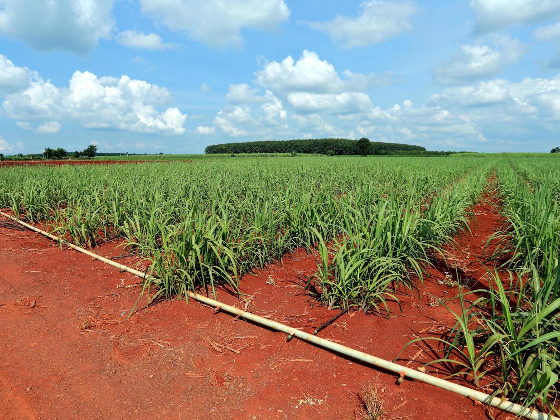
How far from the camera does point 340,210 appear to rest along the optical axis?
170 inches

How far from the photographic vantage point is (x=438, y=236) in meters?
3.89

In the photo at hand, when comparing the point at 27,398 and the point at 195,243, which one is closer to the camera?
the point at 27,398

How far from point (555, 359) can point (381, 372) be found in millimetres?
961

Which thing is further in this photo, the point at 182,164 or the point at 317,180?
the point at 182,164

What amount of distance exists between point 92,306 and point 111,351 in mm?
849

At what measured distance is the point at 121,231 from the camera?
15.8 ft

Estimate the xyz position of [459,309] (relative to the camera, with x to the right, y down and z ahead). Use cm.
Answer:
(163, 92, 292)

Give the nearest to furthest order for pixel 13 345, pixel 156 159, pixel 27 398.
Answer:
pixel 27 398 → pixel 13 345 → pixel 156 159

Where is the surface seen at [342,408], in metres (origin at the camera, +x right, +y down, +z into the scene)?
(0.35, 1.14, 1.77)

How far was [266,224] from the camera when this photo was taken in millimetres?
3990

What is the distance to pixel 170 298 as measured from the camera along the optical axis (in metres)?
2.98

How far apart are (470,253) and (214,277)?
357 centimetres

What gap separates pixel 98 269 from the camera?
12.0 feet

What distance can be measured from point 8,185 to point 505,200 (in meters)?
11.4

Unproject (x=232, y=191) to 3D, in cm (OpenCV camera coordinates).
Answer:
(-84, -31, 527)

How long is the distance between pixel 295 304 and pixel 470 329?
1436 millimetres

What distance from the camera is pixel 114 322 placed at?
255 cm

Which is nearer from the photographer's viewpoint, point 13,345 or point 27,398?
point 27,398

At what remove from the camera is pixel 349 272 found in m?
2.70

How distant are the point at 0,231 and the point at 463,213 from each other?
8.20 meters

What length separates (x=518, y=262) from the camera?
391 cm

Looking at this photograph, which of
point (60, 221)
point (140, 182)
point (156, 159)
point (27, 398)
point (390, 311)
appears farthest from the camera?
point (156, 159)
